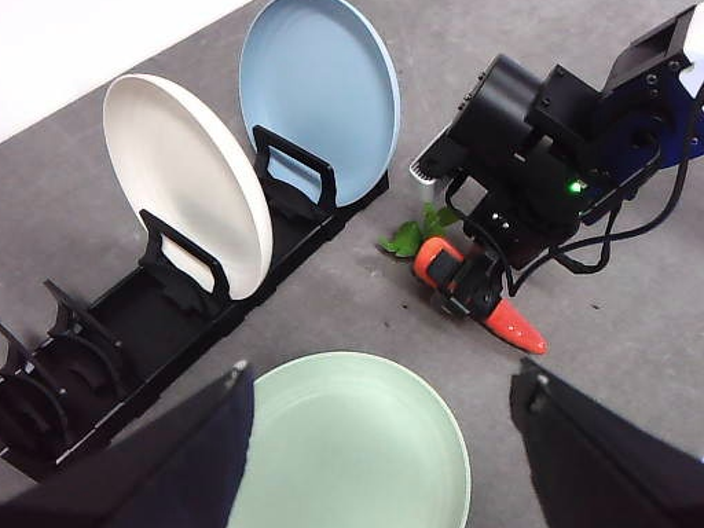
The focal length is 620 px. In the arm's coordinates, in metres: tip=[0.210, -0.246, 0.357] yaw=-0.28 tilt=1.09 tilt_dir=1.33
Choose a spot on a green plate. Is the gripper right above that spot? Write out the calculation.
Green plate: pixel (341, 468)
Where the gripper would land: below the image
Error right in the image ~ -0.061 m
Error up in the image ~ 0.128 m
Image right, in the arm's axes = (cos(yaw), sin(yaw)) = (cos(-0.28), sin(-0.28)) = (0.961, -0.276)
Image up, in the arm's axes = (-sin(yaw), cos(yaw)) = (0.276, 0.961)
Move = error right * image right + error up * image up = -0.061 * (0.961, -0.276) + 0.128 * (0.276, 0.961) = (-0.023, 0.140) m
Target = tip + move = (0.210, -0.246) + (-0.023, 0.140) = (0.187, -0.106) m
Length of the move = sqrt((-0.023)**2 + 0.140**2) = 0.142 m
Lined up (within 0.02 m)? 0.142 >= 0.02, so no
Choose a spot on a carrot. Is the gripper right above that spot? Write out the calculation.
Carrot: pixel (516, 327)
Where the gripper would land: below the image
Error right in the image ~ 0.084 m
Error up in the image ~ 0.234 m
Image right, in the arm's axes = (cos(yaw), sin(yaw)) = (cos(-0.28), sin(-0.28)) = (0.961, -0.276)
Image up, in the arm's axes = (-sin(yaw), cos(yaw)) = (0.276, 0.961)
Move = error right * image right + error up * image up = 0.084 * (0.961, -0.276) + 0.234 * (0.276, 0.961) = (0.145, 0.202) m
Target = tip + move = (0.210, -0.246) + (0.145, 0.202) = (0.355, -0.044) m
Length of the move = sqrt(0.145**2 + 0.202**2) = 0.249 m
Lined up (within 0.02 m)? 0.249 >= 0.02, so no
